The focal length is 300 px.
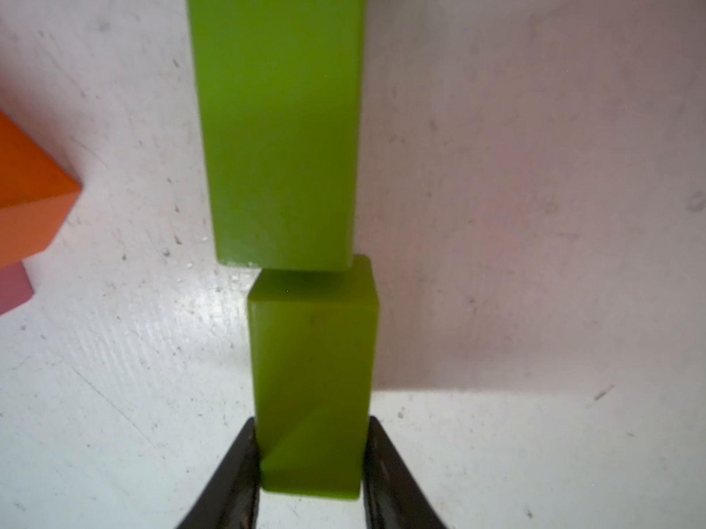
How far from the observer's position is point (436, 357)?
0.107 meters

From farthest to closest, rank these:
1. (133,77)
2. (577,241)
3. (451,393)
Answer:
(451,393)
(577,241)
(133,77)

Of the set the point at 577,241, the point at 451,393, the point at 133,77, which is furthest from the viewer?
the point at 451,393

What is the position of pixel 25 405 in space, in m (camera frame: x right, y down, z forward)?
(-0.147, 0.059, 0.114)

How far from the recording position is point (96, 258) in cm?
9.0

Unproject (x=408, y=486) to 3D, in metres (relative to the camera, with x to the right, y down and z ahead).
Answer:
(0.011, 0.045, 0.067)

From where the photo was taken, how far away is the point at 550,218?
0.294 feet

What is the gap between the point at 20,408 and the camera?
11.5 cm

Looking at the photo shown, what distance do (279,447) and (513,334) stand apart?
0.080m

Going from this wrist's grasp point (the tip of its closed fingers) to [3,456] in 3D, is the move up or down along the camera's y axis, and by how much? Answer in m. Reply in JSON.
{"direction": "down", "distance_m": 0.040}

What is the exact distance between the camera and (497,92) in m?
0.078

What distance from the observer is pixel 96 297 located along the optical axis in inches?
3.75

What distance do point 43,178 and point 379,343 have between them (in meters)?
0.111

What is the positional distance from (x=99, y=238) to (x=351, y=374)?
0.090 metres

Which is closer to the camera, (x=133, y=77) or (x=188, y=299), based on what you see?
(x=133, y=77)

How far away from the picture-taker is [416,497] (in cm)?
6.5

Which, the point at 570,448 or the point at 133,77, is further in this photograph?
the point at 570,448

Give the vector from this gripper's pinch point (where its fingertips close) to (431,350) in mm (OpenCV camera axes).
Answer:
(38, -23, 11)

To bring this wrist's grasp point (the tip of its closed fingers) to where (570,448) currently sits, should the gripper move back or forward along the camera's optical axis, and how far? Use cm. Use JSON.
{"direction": "forward", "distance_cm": 2.7}

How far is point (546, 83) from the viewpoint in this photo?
0.255ft

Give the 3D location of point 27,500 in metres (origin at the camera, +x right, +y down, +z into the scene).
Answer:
(-0.178, 0.121, 0.139)

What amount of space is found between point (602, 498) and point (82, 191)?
0.215 m

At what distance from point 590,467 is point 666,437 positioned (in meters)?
0.025

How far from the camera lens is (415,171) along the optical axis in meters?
0.084

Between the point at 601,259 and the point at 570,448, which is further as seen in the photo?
the point at 570,448

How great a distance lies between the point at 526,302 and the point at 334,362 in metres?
0.064

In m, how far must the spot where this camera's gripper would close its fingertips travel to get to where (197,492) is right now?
0.091
